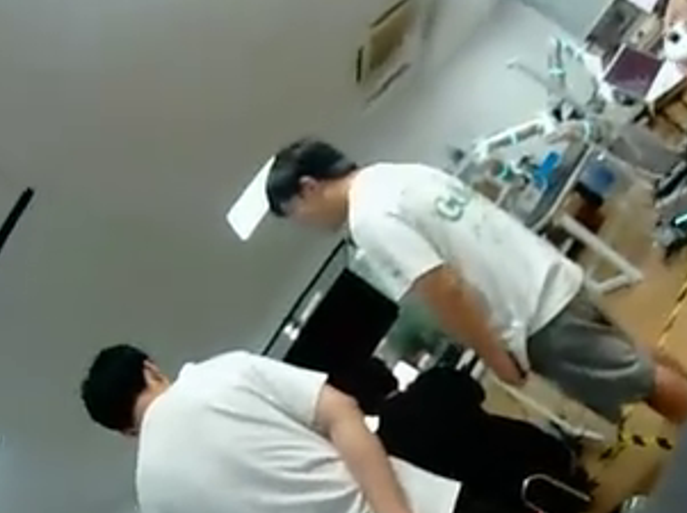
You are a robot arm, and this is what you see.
Between the surface at <526, 345> and the surface at <341, 19>, the one that lies farther from the camera is the surface at <341, 19>.
The distance between the camera and the surface at <231, 49> comes out to 2.35 m.
In this image, the surface at <380, 60> is behind the surface at <551, 119> by roughly 1.63 m.
Seen from the camera, the surface at <400, 188> lies at a depth of 1.21 m.
